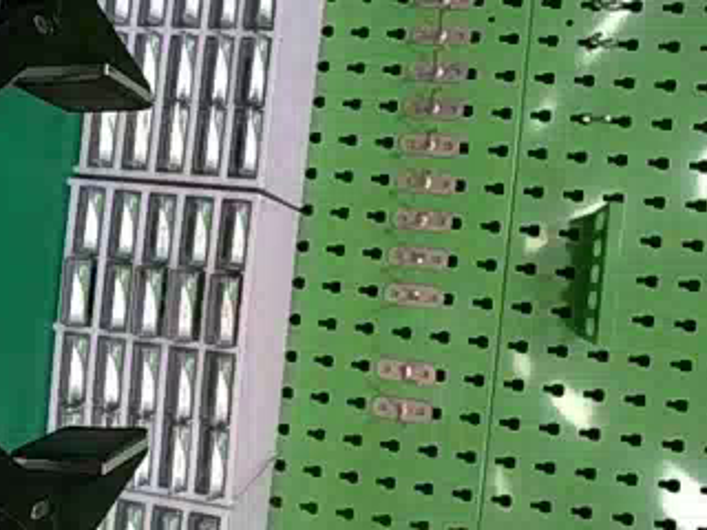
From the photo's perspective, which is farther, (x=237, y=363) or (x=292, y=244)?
(x=292, y=244)

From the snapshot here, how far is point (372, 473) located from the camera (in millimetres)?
622

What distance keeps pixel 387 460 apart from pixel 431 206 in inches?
13.29

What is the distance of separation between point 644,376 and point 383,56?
1.744ft

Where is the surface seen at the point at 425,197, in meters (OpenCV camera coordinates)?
(0.094, -0.088, 0.624)

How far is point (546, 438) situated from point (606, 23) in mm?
534

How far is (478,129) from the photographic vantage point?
2.025 ft

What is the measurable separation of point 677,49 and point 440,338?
47.9cm

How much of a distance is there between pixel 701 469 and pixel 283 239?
1.909 feet

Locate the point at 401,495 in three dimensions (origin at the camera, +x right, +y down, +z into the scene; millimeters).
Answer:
(62, 301, 615)

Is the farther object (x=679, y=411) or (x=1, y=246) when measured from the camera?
(x=679, y=411)

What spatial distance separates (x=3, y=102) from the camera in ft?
1.508

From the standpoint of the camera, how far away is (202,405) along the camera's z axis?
503mm

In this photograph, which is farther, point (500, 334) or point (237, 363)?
point (500, 334)

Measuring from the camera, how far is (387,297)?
0.627 metres

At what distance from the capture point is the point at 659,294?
0.572 metres

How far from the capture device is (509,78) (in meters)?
0.627

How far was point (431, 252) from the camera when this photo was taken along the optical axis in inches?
24.37

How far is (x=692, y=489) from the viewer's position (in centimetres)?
55.6

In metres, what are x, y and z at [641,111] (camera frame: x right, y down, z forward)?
(0.363, -0.194, 0.584)

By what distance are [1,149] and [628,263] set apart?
2.279 ft
